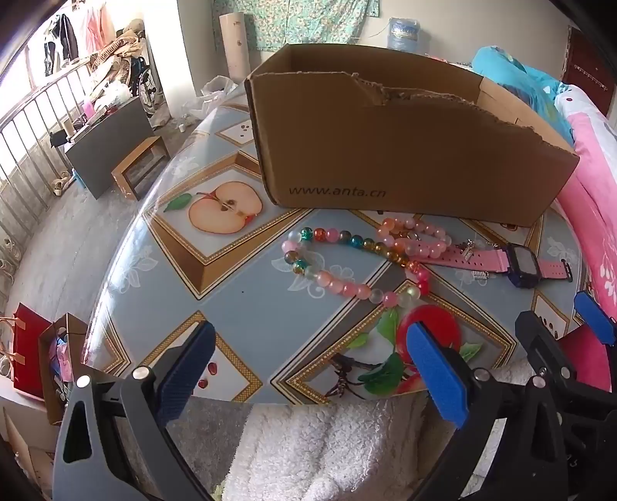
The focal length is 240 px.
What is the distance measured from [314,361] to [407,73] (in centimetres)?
37.0

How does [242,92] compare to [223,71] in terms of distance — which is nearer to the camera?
[242,92]

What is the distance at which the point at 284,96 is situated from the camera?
0.110 meters

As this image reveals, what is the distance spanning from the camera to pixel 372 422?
0.124 meters

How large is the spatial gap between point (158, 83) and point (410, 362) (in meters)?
2.349

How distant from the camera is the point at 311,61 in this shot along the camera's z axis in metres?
0.237

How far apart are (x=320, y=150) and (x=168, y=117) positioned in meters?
1.963

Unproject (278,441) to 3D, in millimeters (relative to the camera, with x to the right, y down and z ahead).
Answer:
(-21, 127, 129)

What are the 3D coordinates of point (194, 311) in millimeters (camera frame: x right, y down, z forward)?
(-78, 35, 145)

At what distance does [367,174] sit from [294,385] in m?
0.150

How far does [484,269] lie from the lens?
0.157 m

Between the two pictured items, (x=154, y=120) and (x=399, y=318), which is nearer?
(x=399, y=318)

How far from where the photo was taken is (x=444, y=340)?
0.132 metres

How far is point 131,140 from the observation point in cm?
93.2

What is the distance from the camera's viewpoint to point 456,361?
0.071 metres

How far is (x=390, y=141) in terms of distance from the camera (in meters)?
0.139

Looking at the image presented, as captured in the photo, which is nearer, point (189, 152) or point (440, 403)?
point (440, 403)
